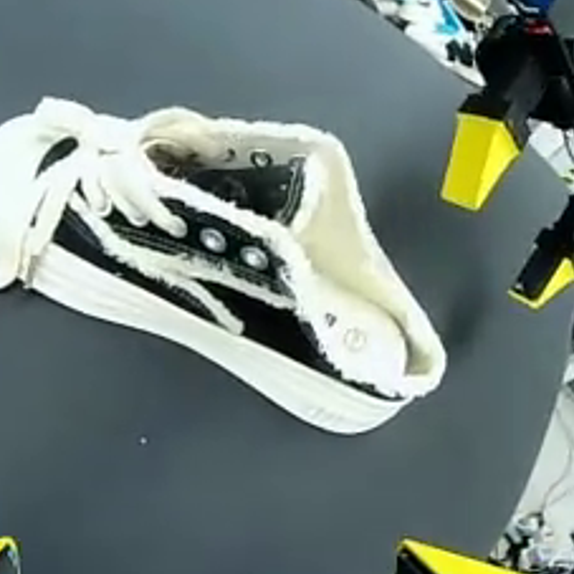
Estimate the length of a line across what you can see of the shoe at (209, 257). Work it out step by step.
Physical size ≈ 11.1 cm
Edge pixels: (182, 344), (253, 122)
Size in the image = √((253 - 182)² + (344 - 122)²) = 233 px
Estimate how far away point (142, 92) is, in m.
0.344
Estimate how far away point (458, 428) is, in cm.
30.7
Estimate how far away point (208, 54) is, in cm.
38.8
